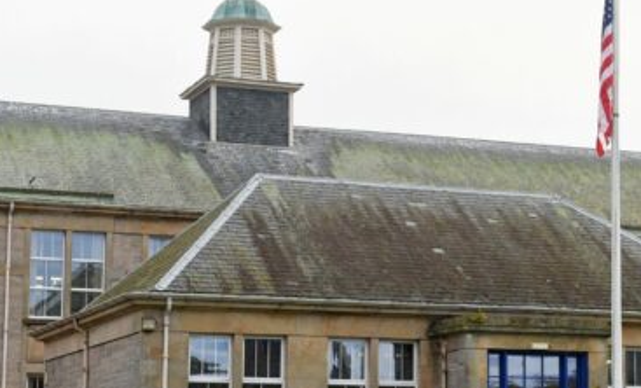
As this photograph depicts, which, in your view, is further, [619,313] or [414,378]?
[414,378]

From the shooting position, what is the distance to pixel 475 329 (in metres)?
32.6

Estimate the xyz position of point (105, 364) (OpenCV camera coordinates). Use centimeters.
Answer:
(-455, 361, 3444)

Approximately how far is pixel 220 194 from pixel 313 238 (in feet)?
40.6

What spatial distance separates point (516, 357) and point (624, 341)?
120 inches

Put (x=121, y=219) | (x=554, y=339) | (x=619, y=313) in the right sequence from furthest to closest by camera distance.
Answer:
(x=121, y=219)
(x=554, y=339)
(x=619, y=313)

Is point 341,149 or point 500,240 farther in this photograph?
point 341,149

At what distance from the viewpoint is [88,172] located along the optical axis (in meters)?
47.6

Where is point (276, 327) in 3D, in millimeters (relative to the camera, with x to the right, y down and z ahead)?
(-895, 2738, 33159)

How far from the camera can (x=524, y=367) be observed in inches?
1315

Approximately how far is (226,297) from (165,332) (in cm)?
143

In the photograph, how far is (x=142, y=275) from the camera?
36215mm

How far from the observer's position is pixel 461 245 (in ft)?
122

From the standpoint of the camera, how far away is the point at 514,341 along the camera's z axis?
108 feet

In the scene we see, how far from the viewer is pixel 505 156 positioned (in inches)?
2162

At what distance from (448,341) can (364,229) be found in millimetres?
4298

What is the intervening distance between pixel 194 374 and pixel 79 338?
5007mm

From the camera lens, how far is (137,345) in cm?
3229

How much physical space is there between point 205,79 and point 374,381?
1932 centimetres

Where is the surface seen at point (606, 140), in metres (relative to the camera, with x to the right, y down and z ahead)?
(4.71, -0.88, 26.47)

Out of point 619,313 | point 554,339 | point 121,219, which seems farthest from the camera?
point 121,219

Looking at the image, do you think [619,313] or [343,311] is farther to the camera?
[343,311]

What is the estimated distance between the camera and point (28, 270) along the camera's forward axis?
45.4 metres
